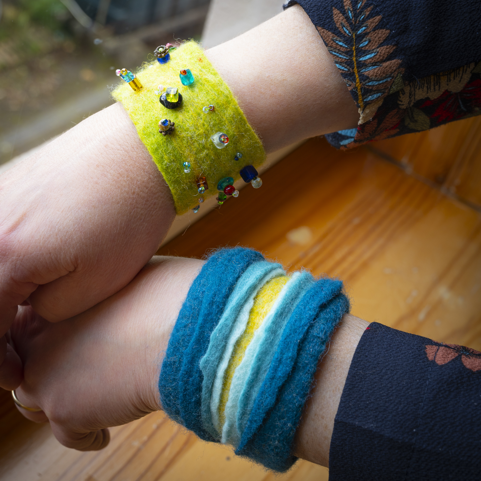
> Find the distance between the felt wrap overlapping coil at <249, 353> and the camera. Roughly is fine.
It's 23 centimeters away.
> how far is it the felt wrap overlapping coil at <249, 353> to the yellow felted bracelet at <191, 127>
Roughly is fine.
Straight line: 9 centimeters.
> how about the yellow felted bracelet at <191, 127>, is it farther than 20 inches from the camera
no
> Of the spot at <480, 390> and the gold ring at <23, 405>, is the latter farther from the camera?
yes
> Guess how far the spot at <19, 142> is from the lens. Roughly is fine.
The spot at <19, 142> sits about 36 centimeters away.
